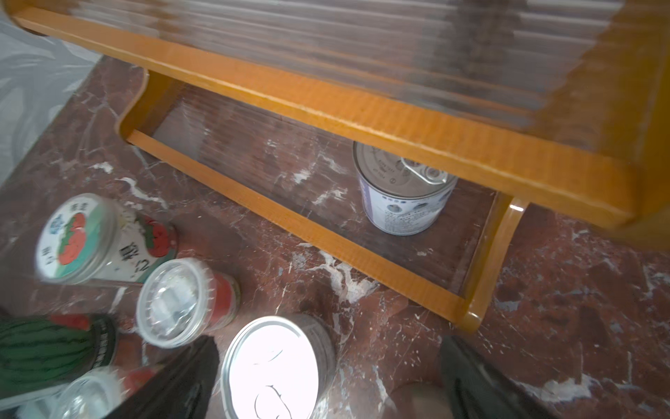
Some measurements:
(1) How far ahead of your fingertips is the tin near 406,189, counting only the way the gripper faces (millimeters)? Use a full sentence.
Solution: The along-axis distance from the fingertips to the tin near 406,189 works out to 75 mm.
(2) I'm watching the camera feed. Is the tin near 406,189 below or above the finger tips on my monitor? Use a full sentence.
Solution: In the picture, the tin near 406,189 is above the finger tips.
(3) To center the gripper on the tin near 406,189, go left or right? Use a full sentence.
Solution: Relative to the gripper, the tin near 406,189 is on the right.
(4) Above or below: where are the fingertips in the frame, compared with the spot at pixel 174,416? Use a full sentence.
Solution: The fingertips appear above the spot at pixel 174,416 in the frame.
